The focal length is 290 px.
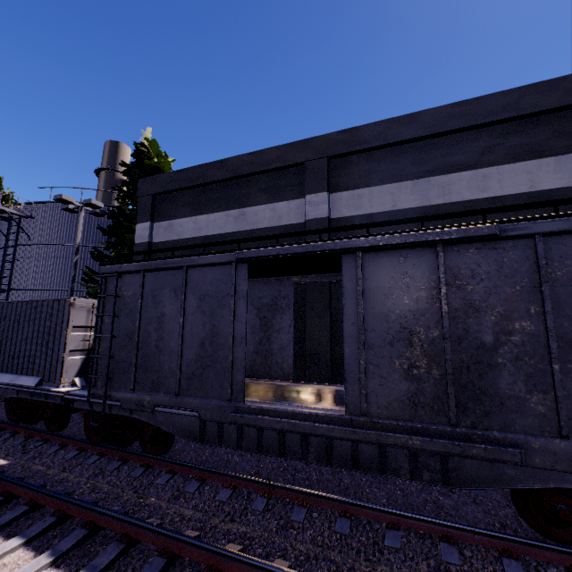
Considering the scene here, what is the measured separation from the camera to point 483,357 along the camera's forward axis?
4.41 metres

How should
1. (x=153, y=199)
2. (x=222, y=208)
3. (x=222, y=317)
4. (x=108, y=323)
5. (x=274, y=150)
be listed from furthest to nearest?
1. (x=153, y=199)
2. (x=222, y=208)
3. (x=274, y=150)
4. (x=108, y=323)
5. (x=222, y=317)

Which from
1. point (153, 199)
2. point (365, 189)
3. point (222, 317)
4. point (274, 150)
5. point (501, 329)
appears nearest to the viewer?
point (501, 329)

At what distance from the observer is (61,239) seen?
19.5 m

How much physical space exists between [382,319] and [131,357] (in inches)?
233

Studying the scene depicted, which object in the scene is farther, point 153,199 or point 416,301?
point 153,199

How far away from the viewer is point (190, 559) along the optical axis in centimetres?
404

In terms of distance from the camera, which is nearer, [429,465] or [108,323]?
[429,465]

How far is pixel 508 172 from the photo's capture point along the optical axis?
29.9ft

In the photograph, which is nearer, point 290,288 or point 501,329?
point 501,329

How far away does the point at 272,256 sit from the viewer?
581cm

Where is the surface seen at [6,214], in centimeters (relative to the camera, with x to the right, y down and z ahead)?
(-2045, -520, 2094)

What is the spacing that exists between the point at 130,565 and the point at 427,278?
608 centimetres

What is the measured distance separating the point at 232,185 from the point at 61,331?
8575mm

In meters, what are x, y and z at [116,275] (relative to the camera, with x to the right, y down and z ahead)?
(-4.34, -0.26, 7.34)

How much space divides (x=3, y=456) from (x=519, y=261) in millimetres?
12455

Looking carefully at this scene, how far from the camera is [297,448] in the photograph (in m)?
5.38

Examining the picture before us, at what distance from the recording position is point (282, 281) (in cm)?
900

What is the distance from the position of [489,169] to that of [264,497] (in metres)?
11.2

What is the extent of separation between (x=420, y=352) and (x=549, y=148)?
895 cm

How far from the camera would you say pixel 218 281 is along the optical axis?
6387mm

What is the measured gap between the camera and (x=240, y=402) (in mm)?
5762

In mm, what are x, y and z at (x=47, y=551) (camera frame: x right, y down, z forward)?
(-3370, 3762, 4047)
